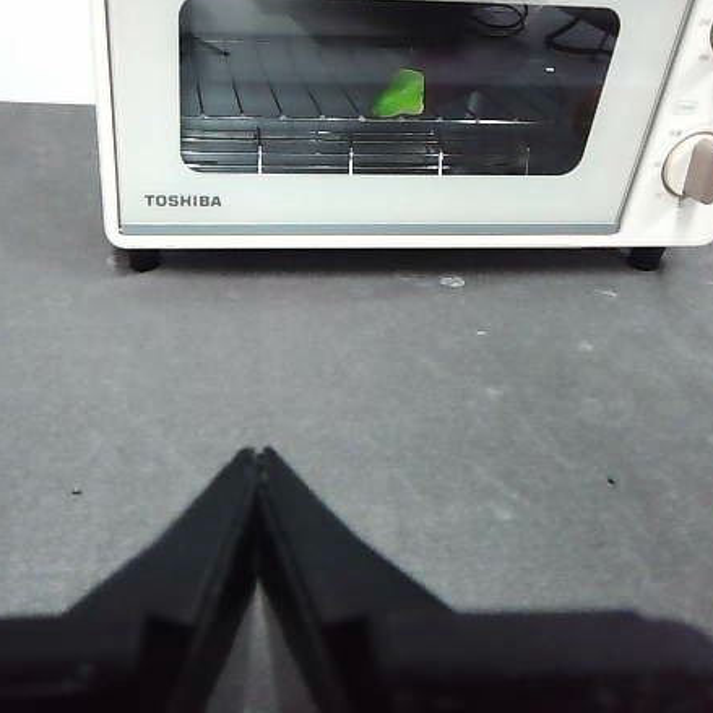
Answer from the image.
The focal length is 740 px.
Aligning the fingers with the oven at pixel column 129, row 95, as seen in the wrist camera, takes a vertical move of 0.05 meters up.
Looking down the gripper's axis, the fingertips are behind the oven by 0.28 meters.
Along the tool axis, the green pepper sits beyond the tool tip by 0.30 meters.
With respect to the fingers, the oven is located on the left.
